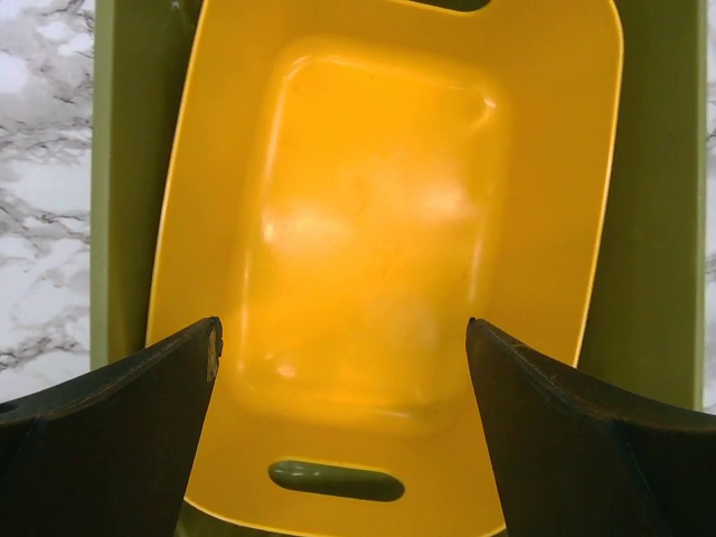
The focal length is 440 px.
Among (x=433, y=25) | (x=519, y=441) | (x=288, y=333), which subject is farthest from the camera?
(x=288, y=333)

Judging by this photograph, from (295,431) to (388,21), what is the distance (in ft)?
0.925

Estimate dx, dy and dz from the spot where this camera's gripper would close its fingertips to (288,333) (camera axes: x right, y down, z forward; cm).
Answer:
(-4.8, 2.6, 17.9)

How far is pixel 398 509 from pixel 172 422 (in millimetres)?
171

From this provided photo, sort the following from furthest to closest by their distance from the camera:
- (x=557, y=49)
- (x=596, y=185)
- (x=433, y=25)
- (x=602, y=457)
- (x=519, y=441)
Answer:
1. (x=433, y=25)
2. (x=557, y=49)
3. (x=596, y=185)
4. (x=519, y=441)
5. (x=602, y=457)

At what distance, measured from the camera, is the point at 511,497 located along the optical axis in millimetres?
108

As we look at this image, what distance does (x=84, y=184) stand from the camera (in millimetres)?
343

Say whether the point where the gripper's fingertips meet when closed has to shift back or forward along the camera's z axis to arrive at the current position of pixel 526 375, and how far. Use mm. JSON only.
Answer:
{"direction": "back", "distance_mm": 52}

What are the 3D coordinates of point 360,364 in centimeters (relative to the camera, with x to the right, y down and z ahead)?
(0.0, 6.9, 33.3)

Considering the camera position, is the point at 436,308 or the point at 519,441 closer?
the point at 519,441

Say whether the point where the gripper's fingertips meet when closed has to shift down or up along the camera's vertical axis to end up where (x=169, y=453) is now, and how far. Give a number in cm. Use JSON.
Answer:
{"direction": "down", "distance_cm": 2.7}

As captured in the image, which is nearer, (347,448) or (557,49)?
(557,49)

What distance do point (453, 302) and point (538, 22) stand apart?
19.0 centimetres

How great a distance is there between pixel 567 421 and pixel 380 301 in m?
0.256

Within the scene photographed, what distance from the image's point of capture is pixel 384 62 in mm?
317

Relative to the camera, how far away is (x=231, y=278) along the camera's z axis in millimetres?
312

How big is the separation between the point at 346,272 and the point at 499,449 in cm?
22.4

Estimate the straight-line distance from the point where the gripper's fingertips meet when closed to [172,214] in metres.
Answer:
0.113

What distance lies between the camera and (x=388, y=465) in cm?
27.9

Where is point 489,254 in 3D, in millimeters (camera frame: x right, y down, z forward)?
(97, -15, 330)

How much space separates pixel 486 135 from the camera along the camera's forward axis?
32.9cm

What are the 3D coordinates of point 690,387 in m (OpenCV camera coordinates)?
(0.155, 0.053, 0.203)

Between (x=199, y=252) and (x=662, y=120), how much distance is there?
0.842 feet

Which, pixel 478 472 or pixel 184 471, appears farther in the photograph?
pixel 478 472

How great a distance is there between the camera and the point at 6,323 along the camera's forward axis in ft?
1.109

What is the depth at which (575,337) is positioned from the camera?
0.720 ft

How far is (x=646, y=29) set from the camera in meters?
0.227
